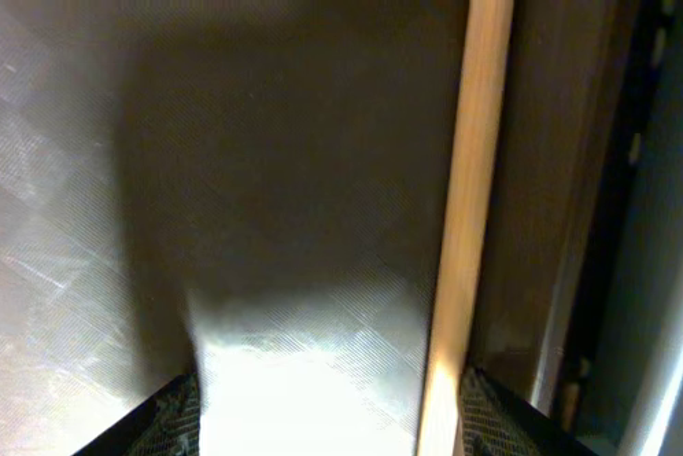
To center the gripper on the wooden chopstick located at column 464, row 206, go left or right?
right

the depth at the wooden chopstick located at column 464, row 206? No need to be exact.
3 in

